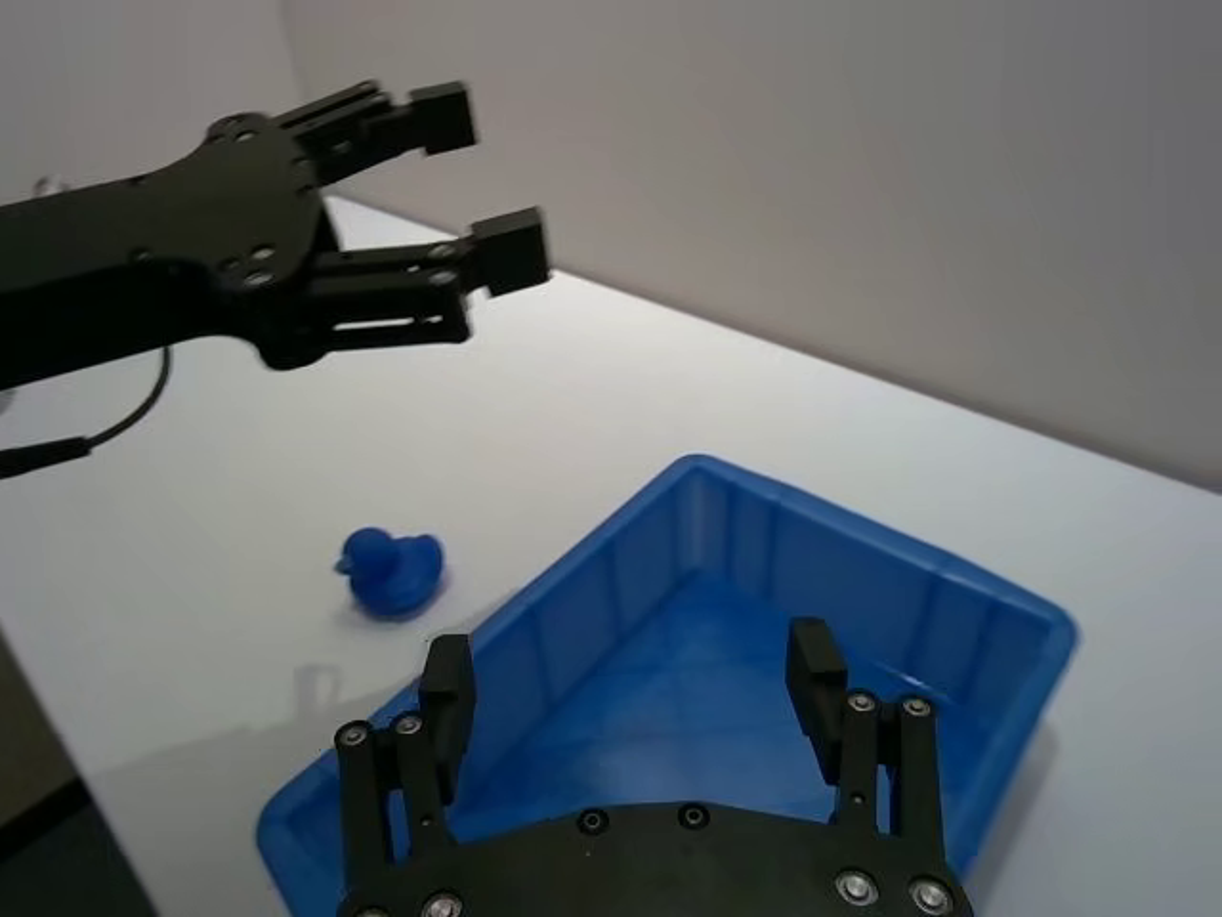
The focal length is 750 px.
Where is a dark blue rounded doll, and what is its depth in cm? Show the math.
Position in the image: (392, 572)
Opposite edges: (336, 568), (442, 583)
Apparent size = √((442 − 336)² + (583 − 568)²) = 107 px
Physical size ≈ 5.3 cm
Distance = focal length × physical size / apparent size = 750 × 5.3 / 107 = 37.1 cm
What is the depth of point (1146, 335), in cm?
41.6
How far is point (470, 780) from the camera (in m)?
0.305
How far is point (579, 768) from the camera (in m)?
0.313
